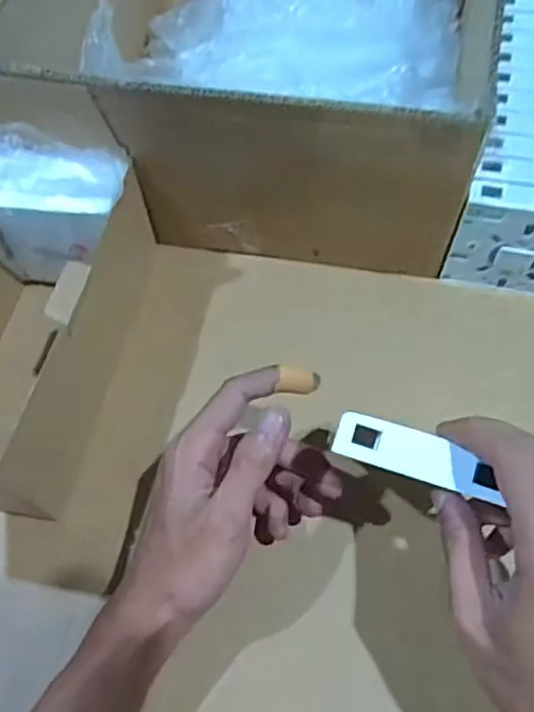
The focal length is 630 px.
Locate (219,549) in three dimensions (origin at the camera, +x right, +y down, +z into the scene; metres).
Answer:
(-0.022, 0.091, 0.296)

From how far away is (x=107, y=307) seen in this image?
44.9cm

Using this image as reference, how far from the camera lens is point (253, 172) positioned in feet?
1.35

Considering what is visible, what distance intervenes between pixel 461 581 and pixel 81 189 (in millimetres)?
305

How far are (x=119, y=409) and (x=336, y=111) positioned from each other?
0.24 m

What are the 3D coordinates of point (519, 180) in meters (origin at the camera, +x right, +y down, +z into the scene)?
(0.159, -0.111, 0.392)

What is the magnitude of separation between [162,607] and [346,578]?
116 millimetres

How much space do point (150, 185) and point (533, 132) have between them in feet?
0.84

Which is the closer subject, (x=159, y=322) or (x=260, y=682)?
(x=260, y=682)

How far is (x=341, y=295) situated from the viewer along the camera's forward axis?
18.84 inches

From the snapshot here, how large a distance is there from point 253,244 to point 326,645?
273 mm

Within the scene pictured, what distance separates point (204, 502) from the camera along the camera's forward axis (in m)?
0.30

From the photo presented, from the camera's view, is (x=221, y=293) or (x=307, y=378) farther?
(x=221, y=293)

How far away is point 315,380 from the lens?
0.34 m

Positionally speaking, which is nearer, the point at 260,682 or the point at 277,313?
the point at 260,682

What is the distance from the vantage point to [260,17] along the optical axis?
0.55 metres

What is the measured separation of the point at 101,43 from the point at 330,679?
0.47m

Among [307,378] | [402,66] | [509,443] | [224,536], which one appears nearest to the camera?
[509,443]

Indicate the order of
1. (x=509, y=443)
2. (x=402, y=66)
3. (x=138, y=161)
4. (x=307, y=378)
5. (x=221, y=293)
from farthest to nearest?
(x=402, y=66) > (x=221, y=293) > (x=138, y=161) > (x=307, y=378) > (x=509, y=443)

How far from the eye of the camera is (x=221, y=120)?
37.5 cm

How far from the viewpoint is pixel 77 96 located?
0.37m

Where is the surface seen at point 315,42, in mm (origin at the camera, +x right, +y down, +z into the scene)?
(41, -270, 534)

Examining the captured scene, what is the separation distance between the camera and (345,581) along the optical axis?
1.199 feet
